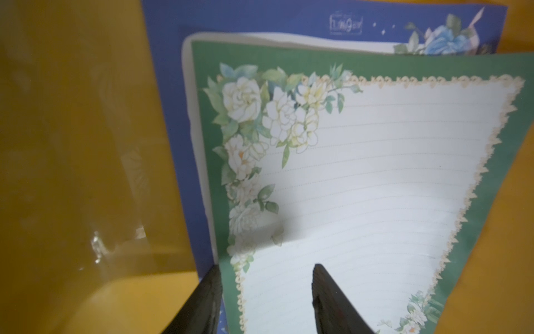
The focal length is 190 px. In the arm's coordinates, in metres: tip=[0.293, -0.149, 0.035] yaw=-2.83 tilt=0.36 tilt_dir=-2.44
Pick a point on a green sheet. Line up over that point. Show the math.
Green sheet: pixel (376, 173)
Where the gripper would land: (262, 260)
Error right in the picture ~ 0.066 m
Error up in the picture ~ 0.041 m
Picture right, in the arm's axes = (cos(yaw), sin(yaw)) = (cos(-2.83), sin(-2.83)) = (-0.952, -0.307)
Picture up, in the arm's axes = (-sin(yaw), cos(yaw)) = (0.307, -0.952)
Move = error right * picture right + error up * picture up = 0.066 * (-0.952, -0.307) + 0.041 * (0.307, -0.952) = (-0.050, -0.059) m
Target = tip + move = (0.293, -0.149) + (-0.050, -0.059) = (0.243, -0.208) m
Length of the move = sqrt((-0.050)**2 + (-0.059)**2) = 0.077 m
Lined up before moving (within 0.02 m)? 0.077 >= 0.02, so no
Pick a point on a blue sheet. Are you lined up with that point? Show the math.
Blue sheet: pixel (173, 145)
Where the gripper would land: (262, 260)
Error right in the picture ~ -0.034 m
Error up in the picture ~ 0.063 m
Picture right, in the arm's axes = (cos(yaw), sin(yaw)) = (cos(-2.83), sin(-2.83)) = (-0.952, -0.307)
Picture up, in the arm's axes = (-sin(yaw), cos(yaw)) = (0.307, -0.952)
Move = error right * picture right + error up * picture up = -0.034 * (-0.952, -0.307) + 0.063 * (0.307, -0.952) = (0.052, -0.050) m
Target = tip + move = (0.293, -0.149) + (0.052, -0.050) = (0.345, -0.199) m
Length of the move = sqrt(0.052**2 + (-0.050)**2) = 0.072 m
Lined up (within 0.02 m)? 0.072 >= 0.02, so no
